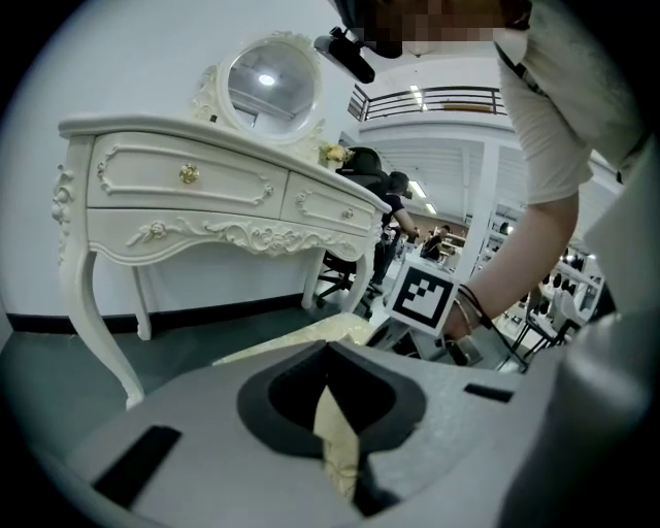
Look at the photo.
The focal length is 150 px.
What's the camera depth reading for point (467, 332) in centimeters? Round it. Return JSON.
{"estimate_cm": 16}
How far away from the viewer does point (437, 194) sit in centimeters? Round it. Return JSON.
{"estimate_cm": 381}
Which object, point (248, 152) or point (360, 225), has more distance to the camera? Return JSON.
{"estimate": "point (360, 225)"}
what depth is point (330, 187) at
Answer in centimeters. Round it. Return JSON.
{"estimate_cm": 41}
